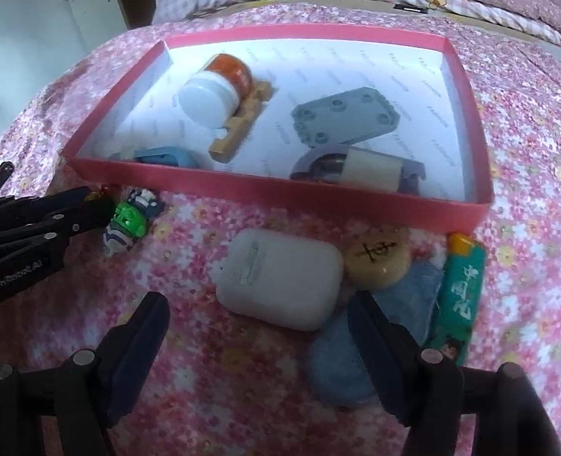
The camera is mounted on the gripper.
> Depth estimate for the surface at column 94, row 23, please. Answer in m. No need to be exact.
1.01 meters.
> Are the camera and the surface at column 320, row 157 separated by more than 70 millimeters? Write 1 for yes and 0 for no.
1
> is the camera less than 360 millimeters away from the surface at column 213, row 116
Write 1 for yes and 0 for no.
1
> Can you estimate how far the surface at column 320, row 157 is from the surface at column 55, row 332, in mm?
195 millimeters.
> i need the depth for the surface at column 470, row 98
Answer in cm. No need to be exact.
15 centimeters.
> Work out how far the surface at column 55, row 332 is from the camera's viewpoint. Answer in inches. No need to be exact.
6 inches.
